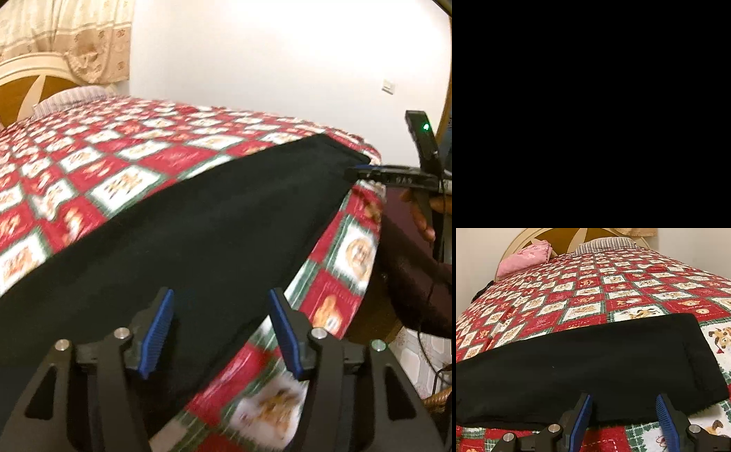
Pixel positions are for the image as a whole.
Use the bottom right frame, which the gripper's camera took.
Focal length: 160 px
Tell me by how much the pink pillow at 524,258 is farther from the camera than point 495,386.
1155 millimeters.
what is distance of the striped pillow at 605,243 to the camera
1339 millimeters from the camera.
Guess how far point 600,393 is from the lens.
The depth is 133 millimeters.
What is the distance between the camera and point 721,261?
About 1014 millimeters.
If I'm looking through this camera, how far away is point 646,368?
Looks like 134 millimeters.
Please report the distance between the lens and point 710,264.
Point 710,264 sits about 1214 millimeters away.
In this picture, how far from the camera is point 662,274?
543 millimeters, roughly.
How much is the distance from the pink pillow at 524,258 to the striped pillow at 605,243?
Roughly 790 millimeters.
